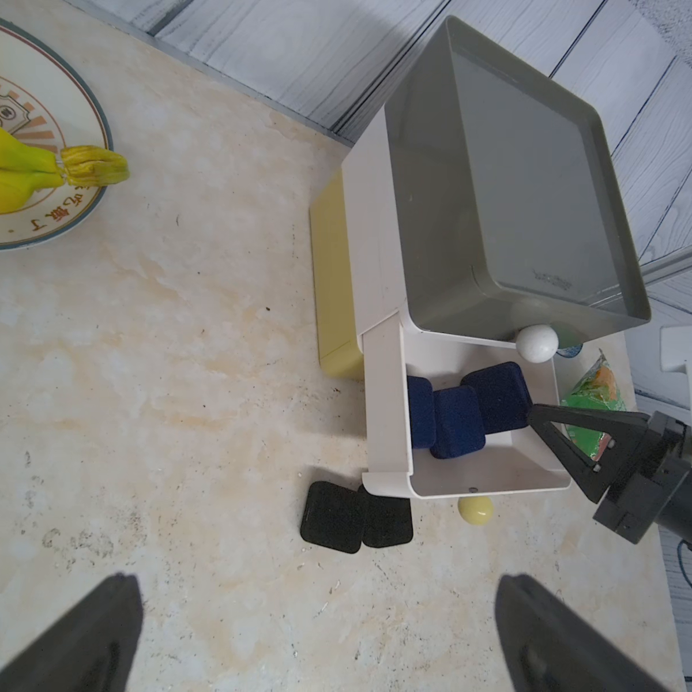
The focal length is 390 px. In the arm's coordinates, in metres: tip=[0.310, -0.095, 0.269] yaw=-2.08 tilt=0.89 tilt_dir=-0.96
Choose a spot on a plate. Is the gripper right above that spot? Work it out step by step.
Plate: pixel (93, 119)
Spot straight below the gripper: (156, 520)
Error right in the image ≈ -0.090 m
Error up in the image ≈ 0.314 m
Image right, in the arm's axes = (cos(yaw), sin(yaw)) = (cos(-2.08), sin(-2.08)) = (-0.487, -0.873)
Image up, in the arm's axes = (-sin(yaw), cos(yaw)) = (0.873, -0.487)
Move = error right · image right + error up · image up = -0.090 · (-0.487, -0.873) + 0.314 · (0.873, -0.487) = (0.318, -0.074) m
Goal = tip + move = (0.310, -0.095) + (0.318, -0.074) = (0.628, -0.169) m
Length of the move = √(0.318² + (-0.074)²) = 0.326 m
Lined up (within 0.02 m)? 0.326 ≥ 0.02, so no
